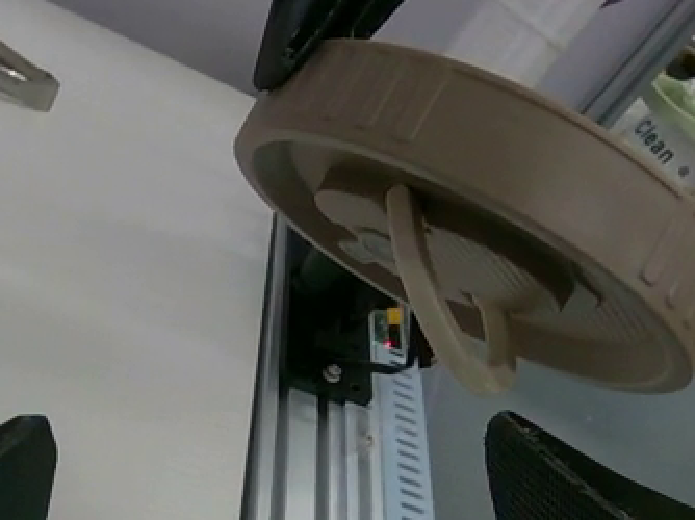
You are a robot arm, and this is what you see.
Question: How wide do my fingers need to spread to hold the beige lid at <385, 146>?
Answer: 4.7 cm

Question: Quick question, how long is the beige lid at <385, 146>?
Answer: 10.3 cm

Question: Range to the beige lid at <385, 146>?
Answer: 14.3 cm

